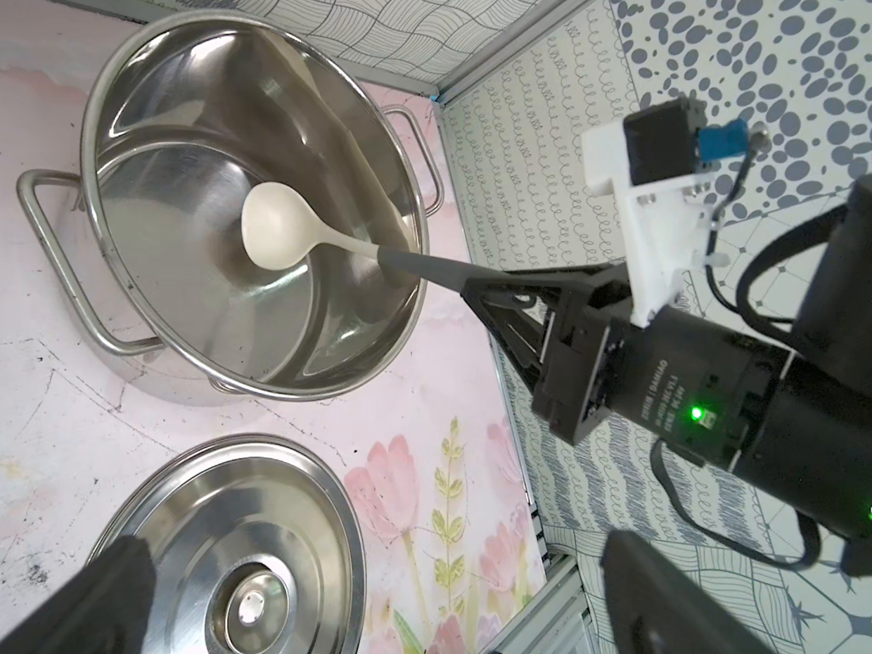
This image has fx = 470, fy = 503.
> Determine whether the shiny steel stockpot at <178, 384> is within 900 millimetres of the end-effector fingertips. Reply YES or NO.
YES
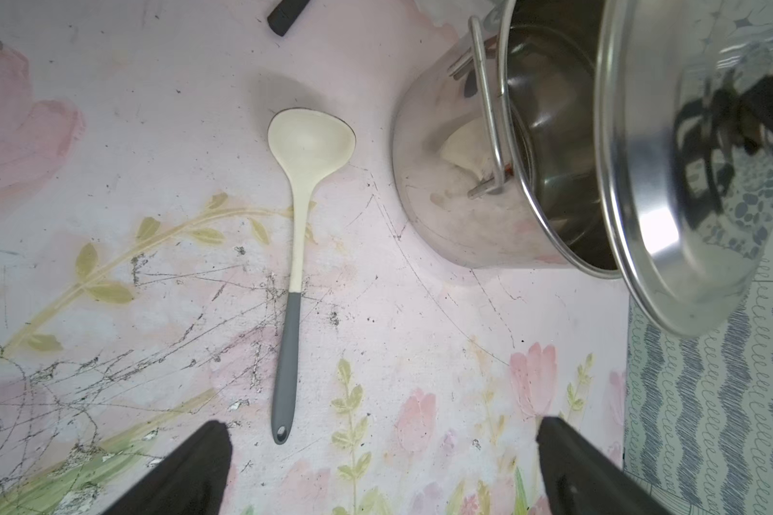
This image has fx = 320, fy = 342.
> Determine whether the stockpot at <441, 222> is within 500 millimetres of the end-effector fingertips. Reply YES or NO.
YES
